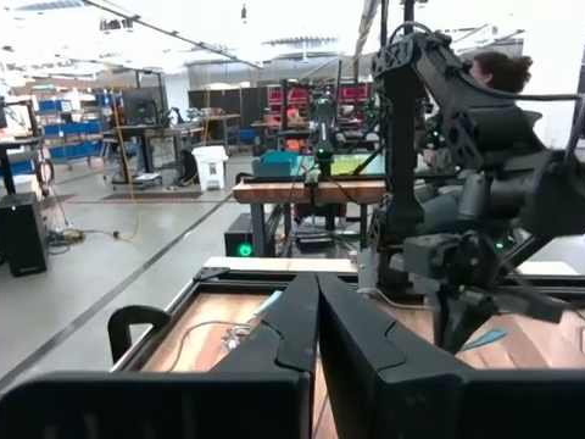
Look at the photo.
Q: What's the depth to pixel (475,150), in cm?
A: That's 40.3 cm.
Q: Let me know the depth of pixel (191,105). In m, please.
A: Pixel (191,105) sits about 5.438 m away.
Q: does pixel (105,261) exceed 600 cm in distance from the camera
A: no
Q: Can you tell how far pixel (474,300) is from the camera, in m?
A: The depth is 0.389 m.
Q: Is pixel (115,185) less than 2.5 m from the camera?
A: no
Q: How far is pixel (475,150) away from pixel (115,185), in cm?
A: Straight line: 590.1 cm.
